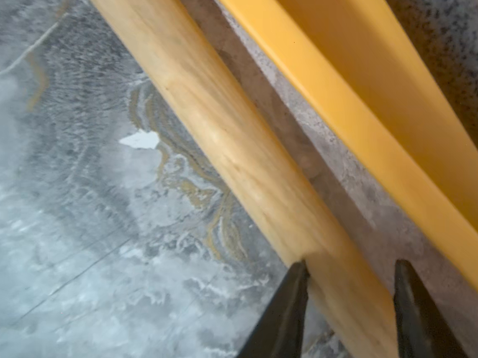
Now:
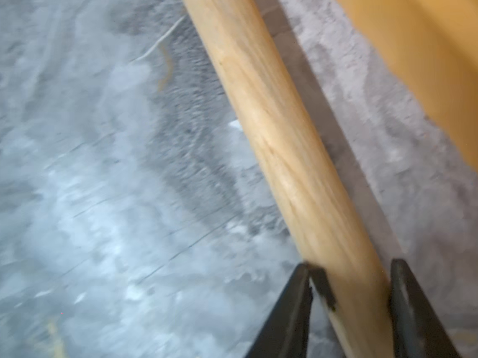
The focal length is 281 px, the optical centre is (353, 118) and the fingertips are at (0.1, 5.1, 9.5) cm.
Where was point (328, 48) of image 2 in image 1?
[232, 55]
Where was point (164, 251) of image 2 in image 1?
[44, 285]
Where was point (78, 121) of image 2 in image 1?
out of view
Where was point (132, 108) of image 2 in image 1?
out of view
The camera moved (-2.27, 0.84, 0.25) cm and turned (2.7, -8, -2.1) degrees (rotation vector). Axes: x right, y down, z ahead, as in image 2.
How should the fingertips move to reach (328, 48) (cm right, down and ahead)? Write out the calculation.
In image 1: (232, 55)
Lens distortion: small
Without the rotation = (232, 55) rotated by (-2.7, 8, 2.1) degrees = (279, 68)
Shift in x = 279 - 328 = -49 px
Pixels from centre = 279 - 353 = -74 px
Depth = (focal length · move right - pixels from centre · move ahead) / shift = (281 · (-2.27) - (-74) · 0.25) / (-49) = (-637.87 - (-18.5)) / (-49) = -619.37 / (-49) = 12.6 cm
Right of the camera ≈ -1.1 cm
Down from the camera ≈ -3.0 cm
From the fingertips = (right, down, depth) - fingertips = (-1.1, -3.0, 12.6) - (0.1, 5.1, 9.5) = (-1.2, -8.1, 3.1) cm
Would the fingertips close on that exact spot? no
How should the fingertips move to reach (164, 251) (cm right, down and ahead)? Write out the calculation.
In image 1: (44, 285)
Lens distortion: small
Without the rotation = (44, 285) rotated by (-2.7, 8, 2.1) degrees = (108, 271)
Shift in x = 108 - 164 = -56 px
Pixels from centre = 108 - 353 = -245 px
Depth = (focal length · move right - pixels from centre · move ahead) / shift = (281 · (-2.27) - (-245) · 0.25) / (-56) = (-637.87 - (-61.25)) / (-56) = -576.62 / (-56) = 10.3 cm
Right of the camera ≈ -6.9 cm
Down from the camera ≈ 4.5 cm
From the fingertips = (right, down, depth) - fingertips = (-6.9, 4.5, 10.3) - (0.1, 5.1, 9.5) = (-7.0, -0.6, 0.8) cm
Would the fingertips close on that exact spot? no
